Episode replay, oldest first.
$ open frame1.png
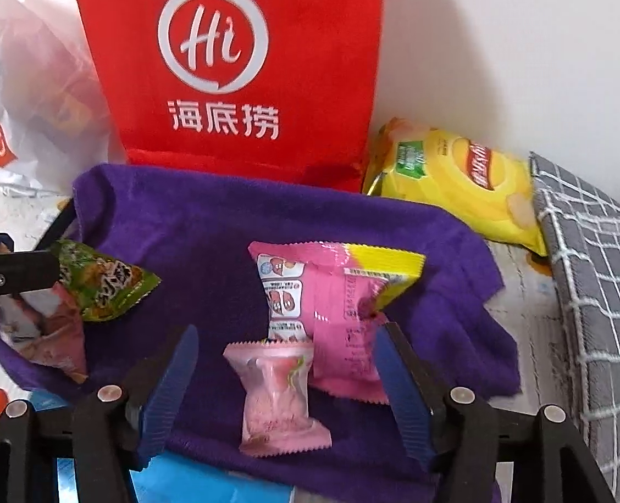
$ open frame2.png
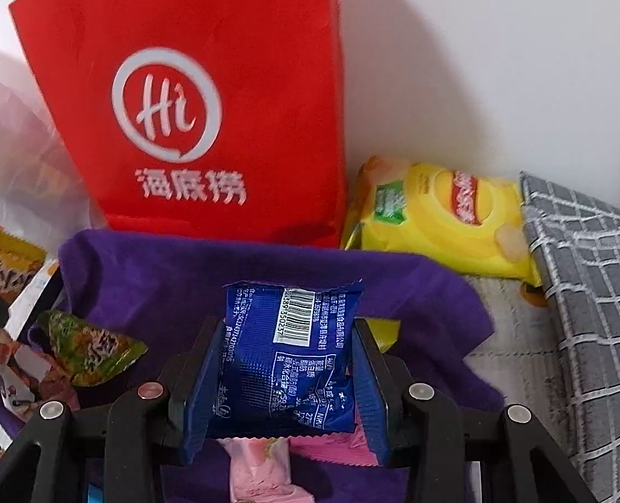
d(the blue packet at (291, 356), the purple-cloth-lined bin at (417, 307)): 14 cm
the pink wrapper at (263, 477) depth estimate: 16 cm
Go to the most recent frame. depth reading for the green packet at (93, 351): 21 cm
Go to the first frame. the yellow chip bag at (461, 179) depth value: 28 cm
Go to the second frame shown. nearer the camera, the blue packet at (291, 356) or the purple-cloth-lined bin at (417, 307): the blue packet
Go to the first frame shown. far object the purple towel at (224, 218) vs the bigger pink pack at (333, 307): the purple towel
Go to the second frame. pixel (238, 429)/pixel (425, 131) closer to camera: pixel (238, 429)
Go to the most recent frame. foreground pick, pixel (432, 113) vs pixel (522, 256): pixel (522, 256)
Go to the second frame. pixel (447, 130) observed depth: 31 cm
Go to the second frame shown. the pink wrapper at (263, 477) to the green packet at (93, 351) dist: 15 cm
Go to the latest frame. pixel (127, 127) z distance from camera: 20 cm
